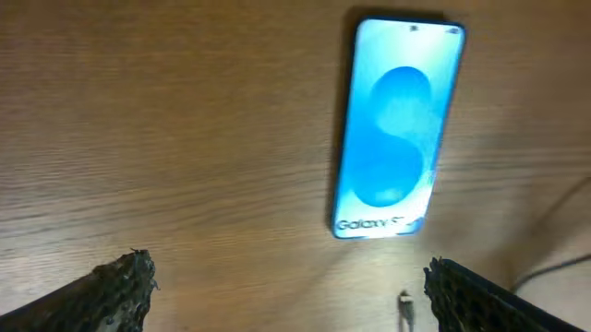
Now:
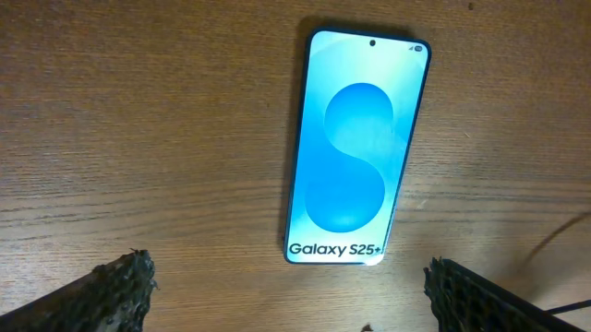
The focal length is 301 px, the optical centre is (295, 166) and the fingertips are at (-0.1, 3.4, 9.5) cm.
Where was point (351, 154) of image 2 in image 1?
[393, 134]
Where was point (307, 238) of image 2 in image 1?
[354, 214]
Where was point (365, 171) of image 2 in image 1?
[404, 150]
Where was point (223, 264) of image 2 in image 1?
[276, 245]
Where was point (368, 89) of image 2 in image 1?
[409, 72]
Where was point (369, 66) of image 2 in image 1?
[410, 51]
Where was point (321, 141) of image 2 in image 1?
[368, 124]
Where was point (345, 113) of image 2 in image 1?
[388, 96]
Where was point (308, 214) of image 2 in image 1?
[355, 192]
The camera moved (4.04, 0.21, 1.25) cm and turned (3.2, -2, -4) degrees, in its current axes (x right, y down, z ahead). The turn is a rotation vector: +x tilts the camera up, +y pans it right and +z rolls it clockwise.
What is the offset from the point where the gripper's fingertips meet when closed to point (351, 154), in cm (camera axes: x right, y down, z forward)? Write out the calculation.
Same point in image 1: (393, 134)
Lens distortion: small
With the camera's turn undone = (393, 134) rotated by (-3.2, 2, 4) degrees = (406, 158)
Shift in x = 406 − 351 = 55 px
Pixels from centre = 406 − 295 = 111 px
Depth = (focal length × move right − pixels from centre × move ahead) ÷ shift = (301 × 4.04 − 111 × 1.25) ÷ 55 = (1216.04 − 138.75) ÷ 55 = 1077.29 ÷ 55 = 19.6 cm
Right of the camera = (x − centre x) × depth ÷ focal length = (351 − 295) × 19.6 ÷ 301 = 3.6 cm
Down from the camera = (y − centre y) × depth ÷ focal length = (154 − 166) × 19.6 ÷ 301 = -0.8 cm
Offset = (right, down, depth) − fingertips = (3.6, -0.8, 19.6) − (-0.1, 3.4, 9.5) = (3.7, -4.2, 10.1) cm
Between the fingers? no
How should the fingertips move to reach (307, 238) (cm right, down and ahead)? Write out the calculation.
Same point in image 1: (354, 214)
Lens distortion: small
With the camera's turn undone = (354, 214) rotated by (-3.2, 2, 4) degrees = (362, 236)
Shift in x = 362 − 307 = 55 px
Pixels from centre = 362 − 295 = 67 px
Depth = (focal length × move right − pixels from centre × move ahead) ÷ shift = (301 × 4.04 − 67 × 1.25) ÷ 55 = (1216.04 − 83.75) ÷ 55 = 1132.29 ÷ 55 = 20.6 cm
Right of the camera = (x − centre x) × depth ÷ focal length = (307 − 295) × 20.6 ÷ 301 = 0.8 cm
Down from the camera = (y − centre y) × depth ÷ focal length = (238 − 166) × 20.6 ÷ 301 = 4.9 cm
Offset = (right, down, depth) − fingertips = (0.8, 4.9, 20.6) − (-0.1, 3.4, 9.5) = (0.9, 1.5, 11.1) cm
Between the fingers? no
